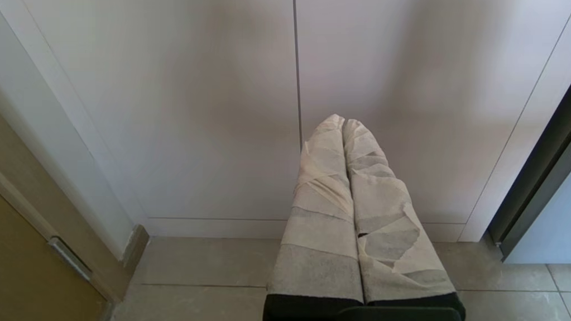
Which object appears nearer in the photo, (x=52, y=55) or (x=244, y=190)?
(x=52, y=55)

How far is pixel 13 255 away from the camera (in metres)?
0.69

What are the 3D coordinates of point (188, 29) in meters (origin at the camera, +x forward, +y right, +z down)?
(0.641, -0.166, -0.226)

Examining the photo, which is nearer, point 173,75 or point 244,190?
point 173,75

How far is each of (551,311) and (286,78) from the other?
0.92 m

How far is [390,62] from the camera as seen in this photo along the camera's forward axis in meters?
0.66

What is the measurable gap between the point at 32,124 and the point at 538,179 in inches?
41.99

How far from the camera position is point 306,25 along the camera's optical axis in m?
0.62

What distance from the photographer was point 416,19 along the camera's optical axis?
0.60 metres

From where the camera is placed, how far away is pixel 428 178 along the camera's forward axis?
89.1cm

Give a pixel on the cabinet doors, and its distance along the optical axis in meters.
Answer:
(288, 57), 0.670 meters

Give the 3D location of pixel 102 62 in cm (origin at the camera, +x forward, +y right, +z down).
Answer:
(69.9, -33.5, -18.1)

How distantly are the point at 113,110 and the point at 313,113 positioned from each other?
1.354 ft

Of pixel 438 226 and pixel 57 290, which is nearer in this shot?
pixel 57 290

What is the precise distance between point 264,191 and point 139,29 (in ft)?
1.59

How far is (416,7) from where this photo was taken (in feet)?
1.92

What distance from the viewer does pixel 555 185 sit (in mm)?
781

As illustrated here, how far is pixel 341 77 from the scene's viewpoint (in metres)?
0.70
